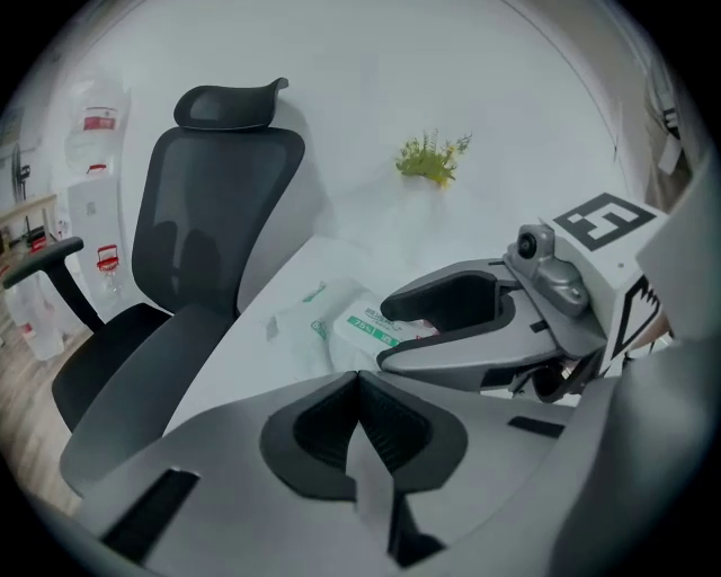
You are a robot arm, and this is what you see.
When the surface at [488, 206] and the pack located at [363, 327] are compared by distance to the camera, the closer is the pack located at [363, 327].
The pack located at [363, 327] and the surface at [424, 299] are 0.06 metres apart.
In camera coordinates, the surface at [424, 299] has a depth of 0.14 metres.
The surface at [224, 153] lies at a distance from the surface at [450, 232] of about 0.68 metres.
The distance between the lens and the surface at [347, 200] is 0.46 metres.
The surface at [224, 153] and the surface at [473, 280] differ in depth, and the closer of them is the surface at [473, 280].
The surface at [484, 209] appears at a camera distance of 0.47 metres.
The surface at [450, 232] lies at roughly 0.51 metres from the camera.
